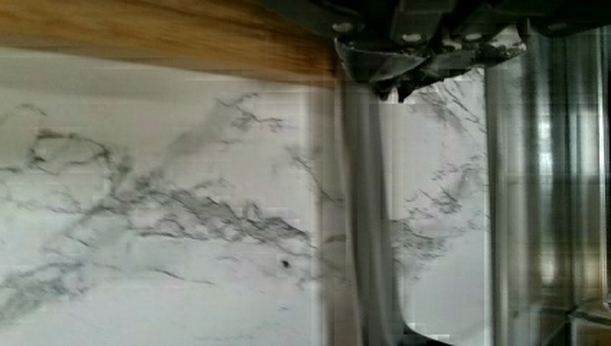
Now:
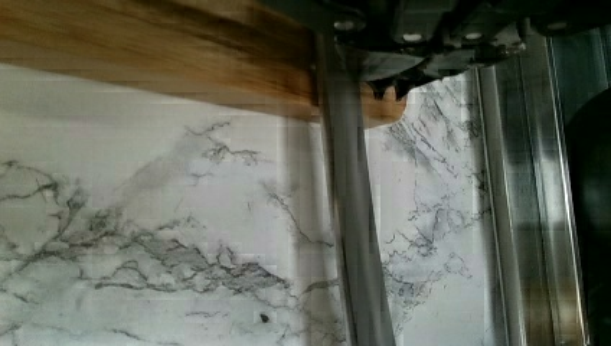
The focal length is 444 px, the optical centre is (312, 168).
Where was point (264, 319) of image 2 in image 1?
[285, 264]
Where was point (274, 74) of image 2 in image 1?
[296, 50]
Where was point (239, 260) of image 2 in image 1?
[264, 215]
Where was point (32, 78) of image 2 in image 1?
[84, 63]
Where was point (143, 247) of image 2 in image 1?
[181, 203]
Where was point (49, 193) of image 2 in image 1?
[102, 160]
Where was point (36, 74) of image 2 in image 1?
[88, 59]
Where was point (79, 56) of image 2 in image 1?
[120, 47]
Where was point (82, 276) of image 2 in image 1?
[131, 226]
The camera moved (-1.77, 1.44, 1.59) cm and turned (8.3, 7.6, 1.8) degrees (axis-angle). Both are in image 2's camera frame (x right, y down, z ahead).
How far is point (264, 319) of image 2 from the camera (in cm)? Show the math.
Same point in image 1: (285, 264)
Lens distortion: small
Without the rotation = (285, 264) rotated by (-8.3, -7.6, -1.8) degrees = (227, 338)
Shift in x = 227 - 264 = -37 px
Pixels from centre = 227 - 312 = -85 px
Depth = (focal length · move right - pixels from centre · move ahead) / shift = (444 · (-1.77) - (-85) · 1.59) / (-37) = (-785.88 - (-135.15)) / (-37) = -650.73 / (-37) = 17.6 cm
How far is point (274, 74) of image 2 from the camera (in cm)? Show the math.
Same point in image 1: (296, 50)
Lens distortion: small
Without the rotation = (296, 50) rotated by (-8.3, -7.6, -1.8) degrees = (235, 117)
Shift in y = 117 - 74 = 43 px
Pixels from centre = 117 - 168 = -51 px
Depth = (focal length · move down - pixels from centre · move ahead) / shift = (444 · 1.44 - (-51) · 1.59) / 43 = (639.36 - (-81.09)) / 43 = 720.45 / 43 = 16.8 cm
